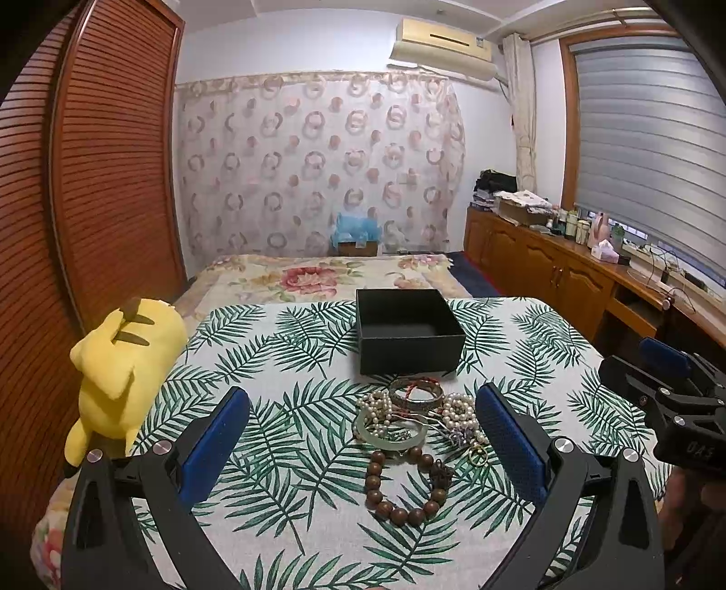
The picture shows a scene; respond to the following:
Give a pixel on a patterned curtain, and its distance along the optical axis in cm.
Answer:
(317, 159), 188.3 cm

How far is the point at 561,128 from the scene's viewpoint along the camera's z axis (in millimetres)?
1352

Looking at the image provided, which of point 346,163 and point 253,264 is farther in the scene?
point 346,163

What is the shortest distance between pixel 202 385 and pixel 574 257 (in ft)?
5.418

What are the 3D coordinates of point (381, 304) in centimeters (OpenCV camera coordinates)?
(2.9, -0.7, 42.9)

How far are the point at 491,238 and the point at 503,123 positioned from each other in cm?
114.5

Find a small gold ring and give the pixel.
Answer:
(476, 455)

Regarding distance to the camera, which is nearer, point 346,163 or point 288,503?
point 288,503

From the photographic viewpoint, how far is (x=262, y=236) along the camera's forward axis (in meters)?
2.078

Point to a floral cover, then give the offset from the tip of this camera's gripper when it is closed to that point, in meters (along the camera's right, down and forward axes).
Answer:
(317,277), offset (-0.212, -0.184, 1.176)

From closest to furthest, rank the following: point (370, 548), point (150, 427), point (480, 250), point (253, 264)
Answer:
point (370, 548) → point (150, 427) → point (253, 264) → point (480, 250)

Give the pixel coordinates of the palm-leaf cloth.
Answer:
(272, 454)

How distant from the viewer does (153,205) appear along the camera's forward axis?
87.2cm

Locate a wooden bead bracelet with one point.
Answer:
(406, 488)

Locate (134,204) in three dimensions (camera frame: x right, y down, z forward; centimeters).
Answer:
(-85.9, -39.1, 73.0)

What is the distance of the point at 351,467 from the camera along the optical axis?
0.227 meters

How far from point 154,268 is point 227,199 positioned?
1198mm

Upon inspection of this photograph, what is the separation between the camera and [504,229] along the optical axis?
1778mm

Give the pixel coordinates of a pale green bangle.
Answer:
(389, 433)

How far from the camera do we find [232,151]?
1.711 metres

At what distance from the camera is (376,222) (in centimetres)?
218.8

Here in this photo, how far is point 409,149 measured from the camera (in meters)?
1.920

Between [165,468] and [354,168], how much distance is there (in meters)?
2.222
